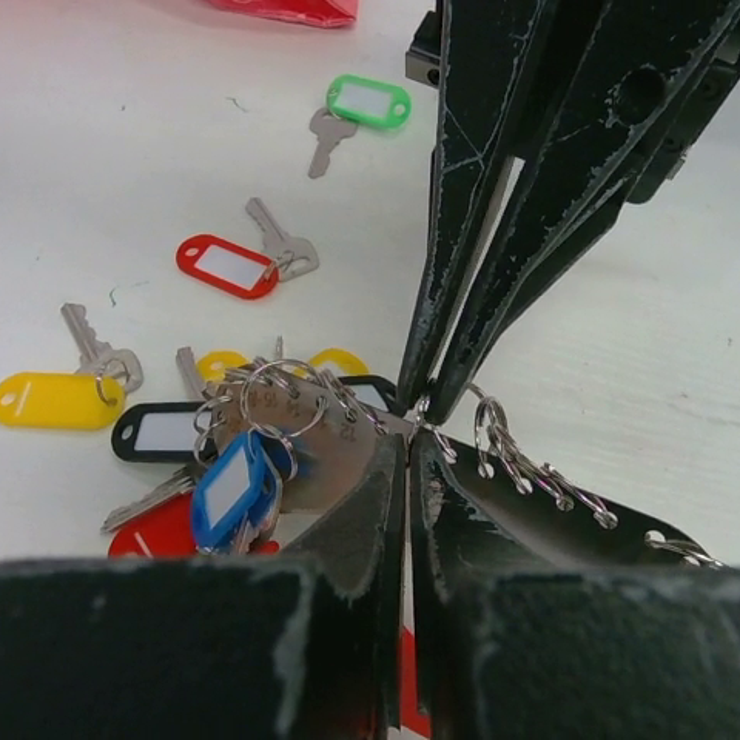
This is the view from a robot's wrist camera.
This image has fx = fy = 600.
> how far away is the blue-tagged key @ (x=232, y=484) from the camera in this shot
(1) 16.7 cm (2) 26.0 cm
(1) 16.7 cm
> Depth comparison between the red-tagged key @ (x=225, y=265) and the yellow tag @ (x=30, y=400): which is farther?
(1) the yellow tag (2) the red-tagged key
(2) the red-tagged key
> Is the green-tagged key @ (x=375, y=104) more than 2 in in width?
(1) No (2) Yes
(1) No
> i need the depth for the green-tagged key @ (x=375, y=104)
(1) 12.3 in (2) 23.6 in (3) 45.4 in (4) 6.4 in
(1) 12.3 in
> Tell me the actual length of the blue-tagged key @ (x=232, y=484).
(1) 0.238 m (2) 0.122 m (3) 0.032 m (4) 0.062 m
(3) 0.032 m
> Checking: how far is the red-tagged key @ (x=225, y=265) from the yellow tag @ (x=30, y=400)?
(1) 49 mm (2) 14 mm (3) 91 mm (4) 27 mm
(3) 91 mm
